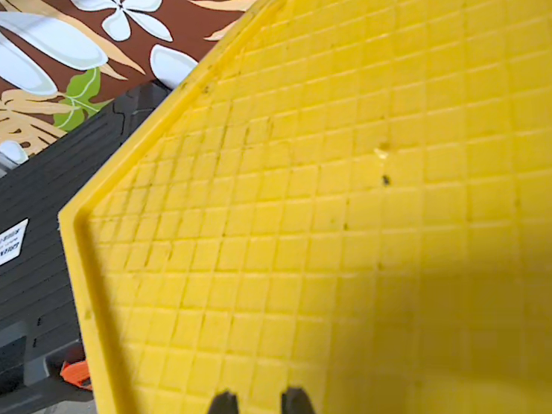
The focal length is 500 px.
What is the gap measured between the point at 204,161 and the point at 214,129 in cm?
1.1

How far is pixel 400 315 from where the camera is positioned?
0.367 ft

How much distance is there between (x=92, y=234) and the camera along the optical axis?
0.185 m

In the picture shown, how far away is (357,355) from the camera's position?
0.373 ft

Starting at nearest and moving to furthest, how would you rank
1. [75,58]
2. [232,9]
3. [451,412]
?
[451,412]
[232,9]
[75,58]

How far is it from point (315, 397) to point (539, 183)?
6.3 centimetres

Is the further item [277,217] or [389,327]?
[277,217]

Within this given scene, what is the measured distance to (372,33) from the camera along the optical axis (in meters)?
0.149

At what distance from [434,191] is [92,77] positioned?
0.529 m

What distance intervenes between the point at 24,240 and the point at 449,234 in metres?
0.494

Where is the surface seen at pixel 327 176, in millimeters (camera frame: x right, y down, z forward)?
(14, -9, 137)

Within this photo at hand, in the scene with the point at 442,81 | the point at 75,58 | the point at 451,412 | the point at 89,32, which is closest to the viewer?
the point at 451,412

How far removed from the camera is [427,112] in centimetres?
12.7

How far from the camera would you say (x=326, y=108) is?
0.147 meters

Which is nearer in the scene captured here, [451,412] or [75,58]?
[451,412]

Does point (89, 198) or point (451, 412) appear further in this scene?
point (89, 198)

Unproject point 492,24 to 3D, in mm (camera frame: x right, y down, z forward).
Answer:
(55, -44, 127)

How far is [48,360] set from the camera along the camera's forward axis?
411 mm

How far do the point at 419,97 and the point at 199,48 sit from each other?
0.382 m

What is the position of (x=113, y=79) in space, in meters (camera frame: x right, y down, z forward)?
(-0.187, -0.139, 0.558)

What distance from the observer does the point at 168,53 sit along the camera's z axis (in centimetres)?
49.5

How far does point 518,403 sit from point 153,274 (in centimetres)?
10.3

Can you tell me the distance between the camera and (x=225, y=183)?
15.8cm
